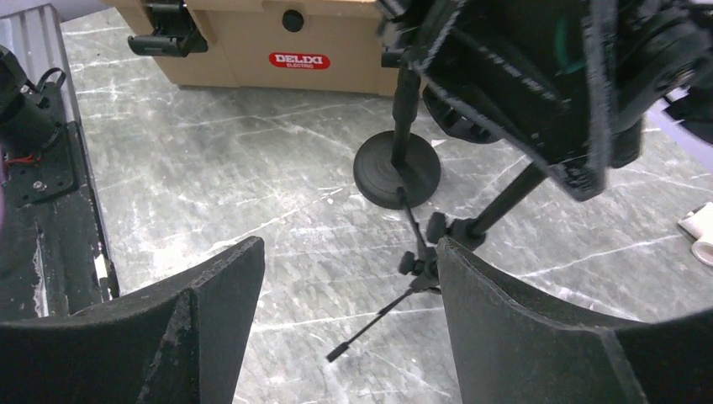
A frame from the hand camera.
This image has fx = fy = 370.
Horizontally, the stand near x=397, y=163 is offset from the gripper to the right.
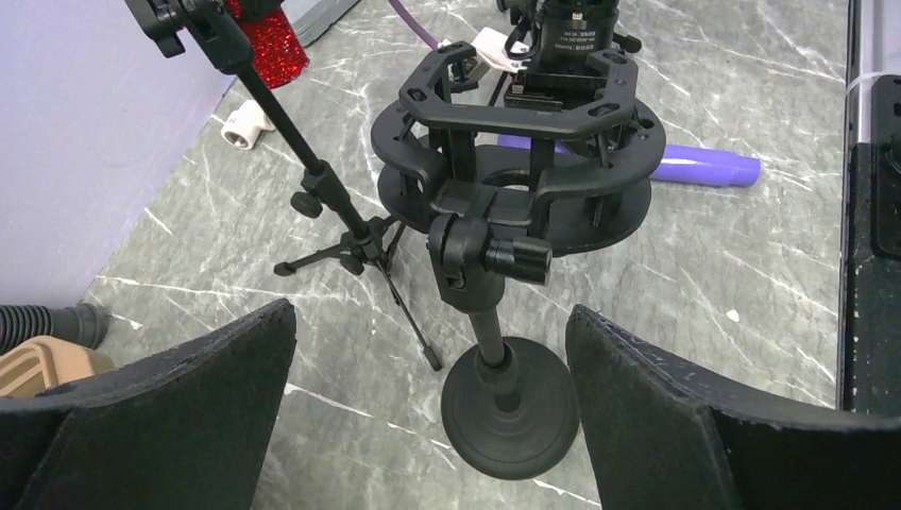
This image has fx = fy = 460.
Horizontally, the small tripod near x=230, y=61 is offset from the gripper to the left.
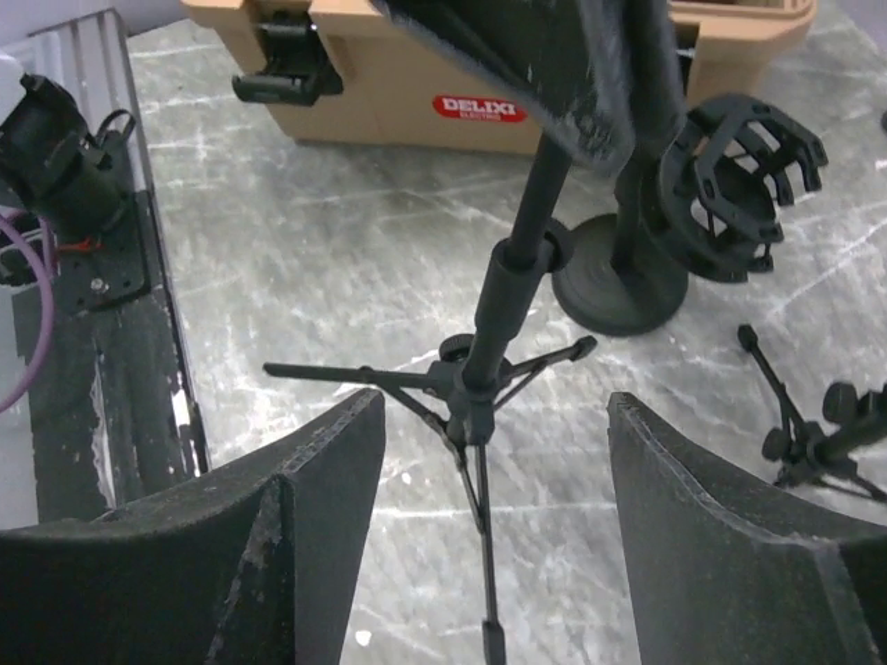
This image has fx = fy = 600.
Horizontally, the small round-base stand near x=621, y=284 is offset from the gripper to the right.
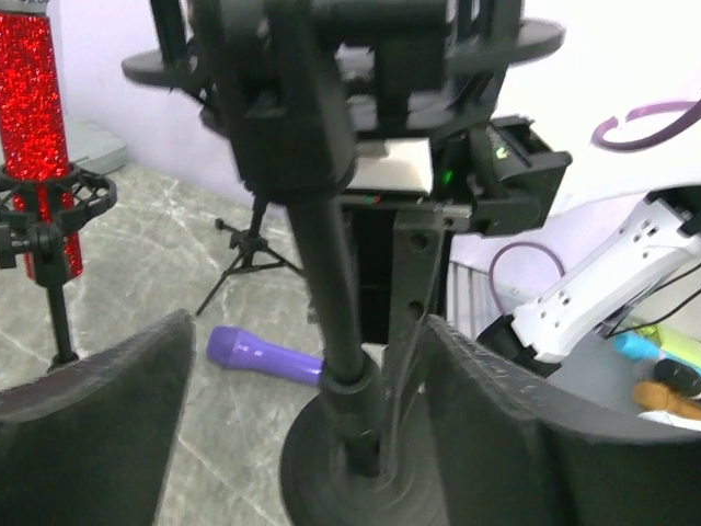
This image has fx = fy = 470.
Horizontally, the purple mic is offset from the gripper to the left.
